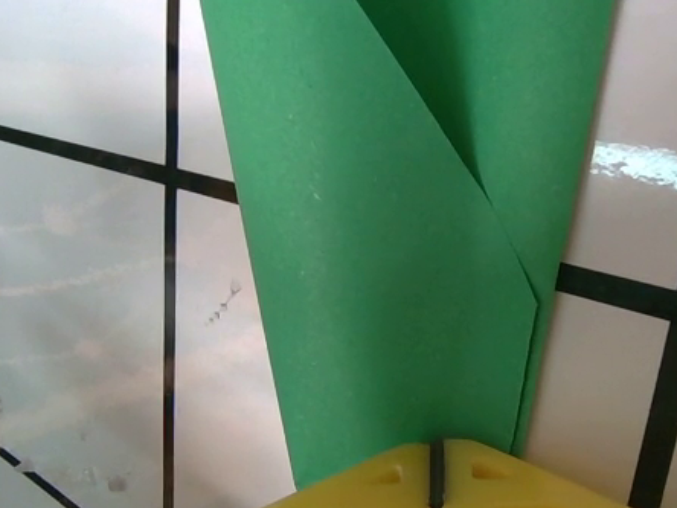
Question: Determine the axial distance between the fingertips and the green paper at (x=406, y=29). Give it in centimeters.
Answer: 2.1 cm

